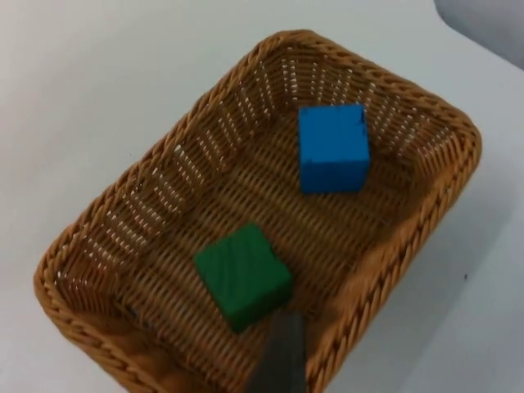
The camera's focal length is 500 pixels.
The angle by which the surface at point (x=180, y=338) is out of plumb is 87 deg.
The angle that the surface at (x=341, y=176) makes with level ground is 87 deg.
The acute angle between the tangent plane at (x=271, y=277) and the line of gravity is 89 deg.
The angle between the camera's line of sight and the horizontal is 61 deg.
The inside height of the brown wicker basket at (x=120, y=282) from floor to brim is 2.2 inches.
